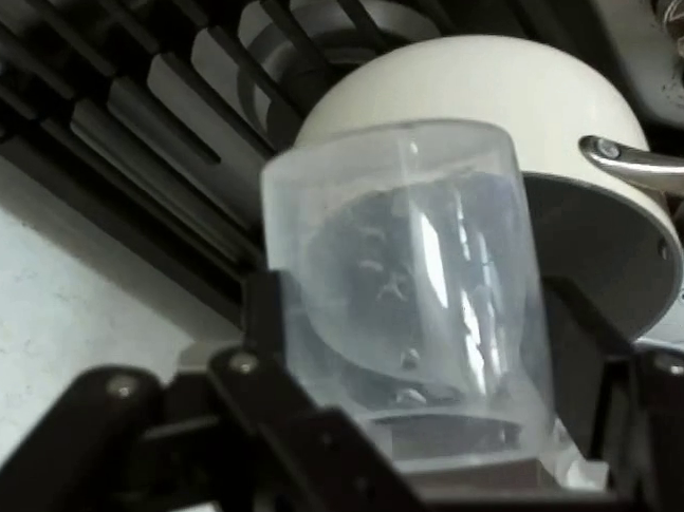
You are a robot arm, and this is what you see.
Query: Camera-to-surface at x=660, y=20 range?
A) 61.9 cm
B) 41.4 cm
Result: B
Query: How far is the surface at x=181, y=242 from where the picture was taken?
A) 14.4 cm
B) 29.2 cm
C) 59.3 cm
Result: C
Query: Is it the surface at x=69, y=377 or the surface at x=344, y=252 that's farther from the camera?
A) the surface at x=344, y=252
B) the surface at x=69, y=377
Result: B
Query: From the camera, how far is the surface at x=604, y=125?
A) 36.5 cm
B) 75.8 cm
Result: A
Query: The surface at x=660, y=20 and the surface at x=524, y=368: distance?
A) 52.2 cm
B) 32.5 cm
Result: B
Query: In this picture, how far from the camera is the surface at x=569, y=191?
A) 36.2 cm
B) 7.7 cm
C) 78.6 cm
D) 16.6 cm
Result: A
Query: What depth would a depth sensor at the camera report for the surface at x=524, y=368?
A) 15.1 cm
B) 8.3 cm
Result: A
